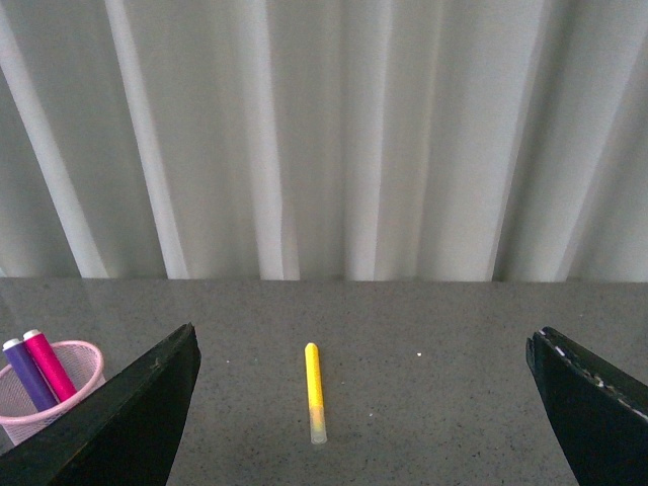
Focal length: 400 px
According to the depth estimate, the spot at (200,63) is 52 cm from the camera.
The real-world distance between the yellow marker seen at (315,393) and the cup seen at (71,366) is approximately 24 cm.
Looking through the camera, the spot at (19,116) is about 56 cm away.
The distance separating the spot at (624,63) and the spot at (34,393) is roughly 72 cm.
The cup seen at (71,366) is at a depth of 39 cm.
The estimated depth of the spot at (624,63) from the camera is 48 cm.
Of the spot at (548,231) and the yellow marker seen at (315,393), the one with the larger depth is the spot at (548,231).
